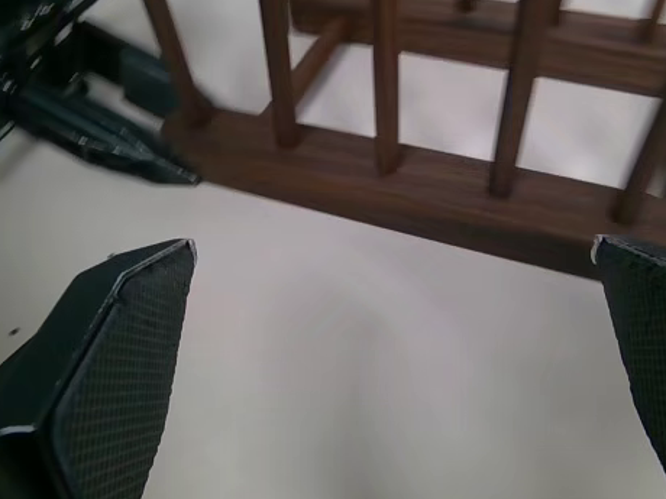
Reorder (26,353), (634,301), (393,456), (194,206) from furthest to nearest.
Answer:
(194,206) → (393,456) → (634,301) → (26,353)

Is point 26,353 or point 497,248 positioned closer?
point 26,353

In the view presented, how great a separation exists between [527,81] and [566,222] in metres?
0.047

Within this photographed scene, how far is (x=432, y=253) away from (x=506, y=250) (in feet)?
0.076

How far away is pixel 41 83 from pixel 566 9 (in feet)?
0.710

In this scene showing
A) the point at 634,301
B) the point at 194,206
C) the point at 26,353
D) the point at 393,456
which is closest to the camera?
the point at 26,353

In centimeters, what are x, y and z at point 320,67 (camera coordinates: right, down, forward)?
(-0.5, -8.0, 24.6)

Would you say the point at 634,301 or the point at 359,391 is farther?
the point at 359,391

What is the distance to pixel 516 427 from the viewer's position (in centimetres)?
14.6

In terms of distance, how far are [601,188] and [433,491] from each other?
0.103 m

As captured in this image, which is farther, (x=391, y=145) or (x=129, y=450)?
(x=391, y=145)

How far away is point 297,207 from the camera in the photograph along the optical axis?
0.671ft

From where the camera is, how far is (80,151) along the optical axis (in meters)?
0.208

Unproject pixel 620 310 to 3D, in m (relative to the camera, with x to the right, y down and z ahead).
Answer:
(0.048, 0.010, 0.094)

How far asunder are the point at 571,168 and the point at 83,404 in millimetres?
182

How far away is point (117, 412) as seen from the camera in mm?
71

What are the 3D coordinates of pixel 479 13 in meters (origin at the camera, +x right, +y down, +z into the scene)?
(0.064, -0.103, 0.243)

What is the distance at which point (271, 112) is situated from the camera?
0.213m

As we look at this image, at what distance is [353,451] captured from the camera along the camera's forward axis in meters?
0.151

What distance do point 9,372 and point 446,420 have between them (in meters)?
0.115

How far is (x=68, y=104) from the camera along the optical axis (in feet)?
0.681

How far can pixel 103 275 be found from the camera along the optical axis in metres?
0.076

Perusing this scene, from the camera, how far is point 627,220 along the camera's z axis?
6.53 inches
